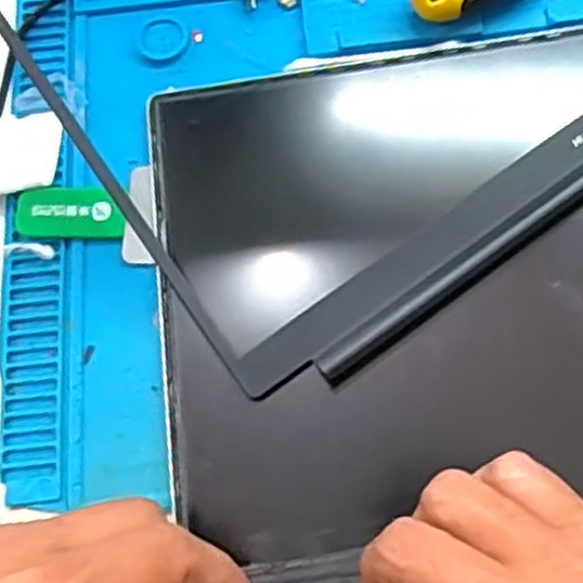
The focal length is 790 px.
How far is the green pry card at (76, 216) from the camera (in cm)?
33.7
